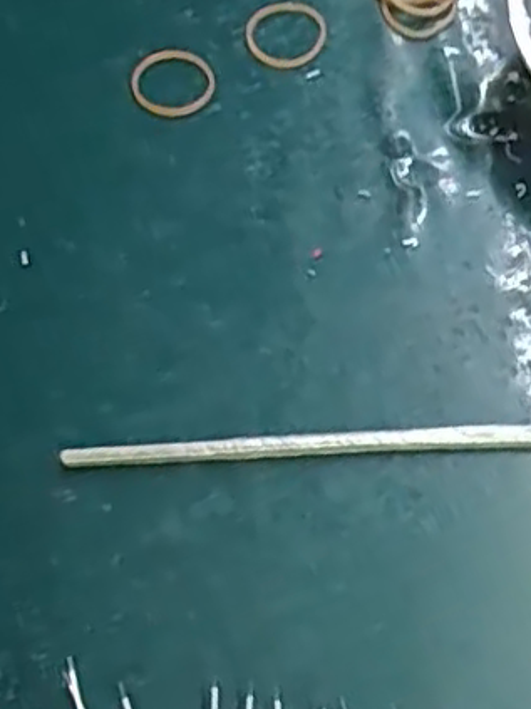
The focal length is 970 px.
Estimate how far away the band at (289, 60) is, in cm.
36.6
